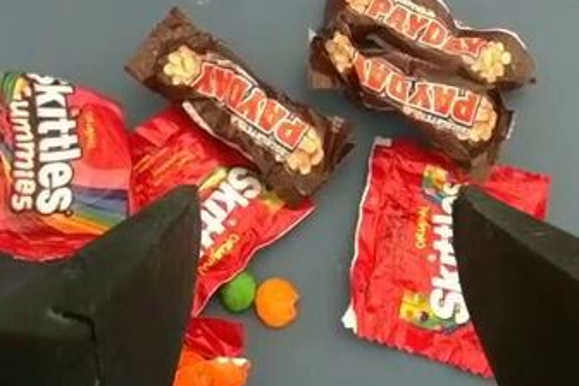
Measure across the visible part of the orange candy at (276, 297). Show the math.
True size ≈ 1.6 cm
Opposite edges: (276, 278), (276, 326)
Apparent size = 326 − 278 = 48 px
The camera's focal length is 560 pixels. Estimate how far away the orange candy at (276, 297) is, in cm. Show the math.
Distance = focal length × true size / apparent size = 560 × 1.6 / 48 = 18.7 cm
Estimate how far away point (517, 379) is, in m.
0.082
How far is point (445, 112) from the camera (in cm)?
21.9
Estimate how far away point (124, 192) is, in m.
0.197
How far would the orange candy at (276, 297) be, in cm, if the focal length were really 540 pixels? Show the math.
Distance = focal length × true size / apparent size = 540 × 1.6 / 48 = 18.0 cm
